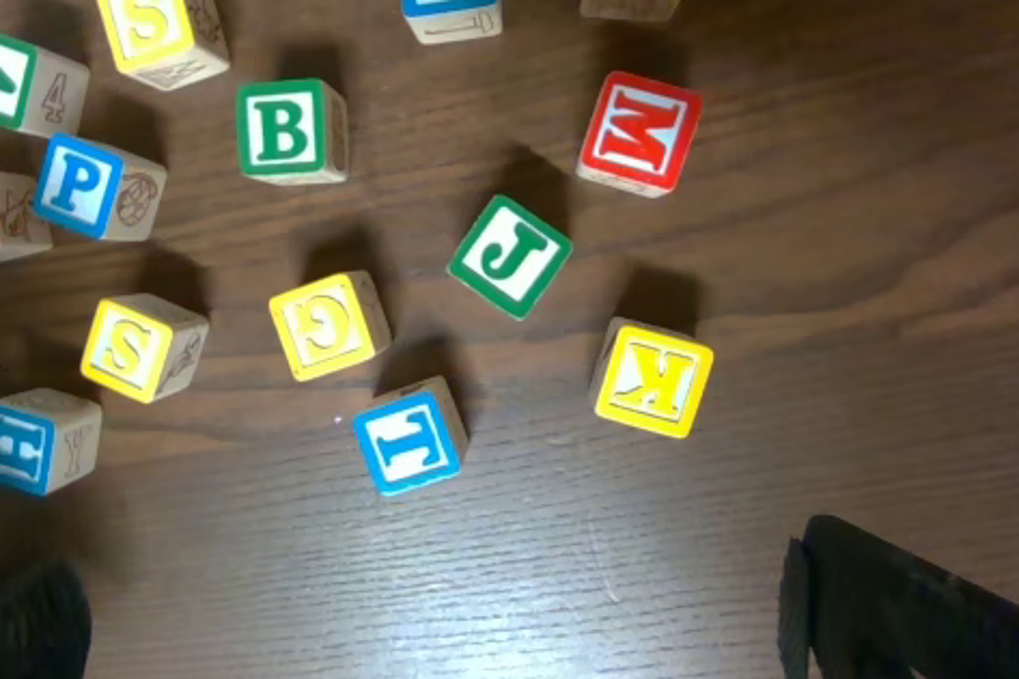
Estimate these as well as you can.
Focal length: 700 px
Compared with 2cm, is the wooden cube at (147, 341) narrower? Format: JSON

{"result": false}

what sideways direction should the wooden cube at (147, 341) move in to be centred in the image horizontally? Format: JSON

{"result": "right"}

